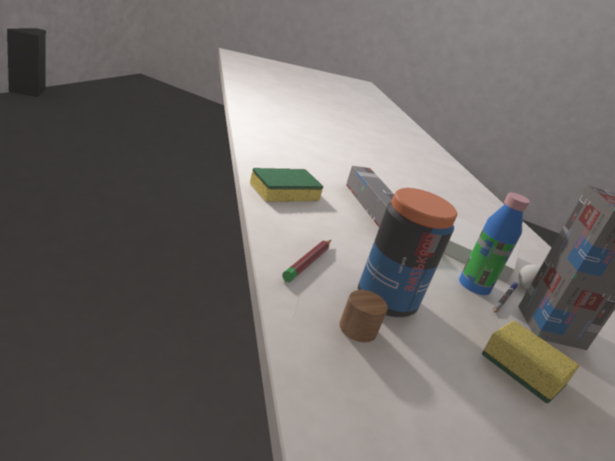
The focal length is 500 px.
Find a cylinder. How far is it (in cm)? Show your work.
Position in the image: (363, 316)
Opposite edges: (354, 339), (372, 292)
Apparent size = √((372 - 354)² + (339 - 292)²) = 50 px
Physical size ≈ 5.9 cm
Depth = focal length · physical size / apparent size = 500 · 5.9 / 50 = 59.0 cm
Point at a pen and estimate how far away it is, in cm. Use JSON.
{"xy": [505, 297], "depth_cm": 73.7}
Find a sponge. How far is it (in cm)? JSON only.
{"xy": [530, 360], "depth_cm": 57.2}
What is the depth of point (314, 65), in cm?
361.2
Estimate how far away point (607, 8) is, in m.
2.862
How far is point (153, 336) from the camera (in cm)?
163.3
